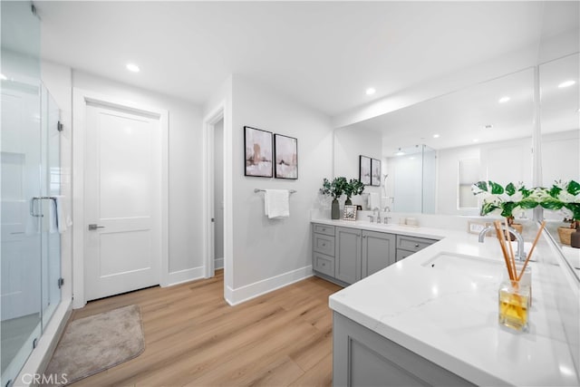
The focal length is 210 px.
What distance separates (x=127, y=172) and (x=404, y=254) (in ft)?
10.8

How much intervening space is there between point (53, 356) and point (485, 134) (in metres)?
4.03

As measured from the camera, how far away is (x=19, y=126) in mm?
1331

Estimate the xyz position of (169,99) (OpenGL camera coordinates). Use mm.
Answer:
(-1620, 1272, -2840)

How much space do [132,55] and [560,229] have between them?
10.6 feet

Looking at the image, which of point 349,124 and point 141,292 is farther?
point 349,124

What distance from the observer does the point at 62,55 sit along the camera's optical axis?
2.00 meters

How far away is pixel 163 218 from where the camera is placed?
2.74 metres

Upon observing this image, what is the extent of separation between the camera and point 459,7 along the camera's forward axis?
1.47 metres

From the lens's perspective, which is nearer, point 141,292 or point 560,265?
point 560,265

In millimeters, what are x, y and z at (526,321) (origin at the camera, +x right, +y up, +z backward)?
(634, -343, -565)

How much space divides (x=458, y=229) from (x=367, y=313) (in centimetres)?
219

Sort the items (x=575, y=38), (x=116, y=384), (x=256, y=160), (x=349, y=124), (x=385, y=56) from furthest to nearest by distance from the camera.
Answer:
1. (x=349, y=124)
2. (x=256, y=160)
3. (x=385, y=56)
4. (x=116, y=384)
5. (x=575, y=38)

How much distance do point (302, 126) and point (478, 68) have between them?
192 cm

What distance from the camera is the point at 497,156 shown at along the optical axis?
76.5 inches

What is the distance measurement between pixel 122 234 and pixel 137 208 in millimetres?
343

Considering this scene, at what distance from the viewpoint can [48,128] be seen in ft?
6.03

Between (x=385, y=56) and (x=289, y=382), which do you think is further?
(x=385, y=56)

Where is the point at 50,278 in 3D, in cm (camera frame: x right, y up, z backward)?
(-208, -74, -183)

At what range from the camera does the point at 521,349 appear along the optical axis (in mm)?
499

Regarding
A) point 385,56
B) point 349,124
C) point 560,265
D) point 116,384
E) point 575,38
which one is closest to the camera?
point 575,38

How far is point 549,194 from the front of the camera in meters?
1.08

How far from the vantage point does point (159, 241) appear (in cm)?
276
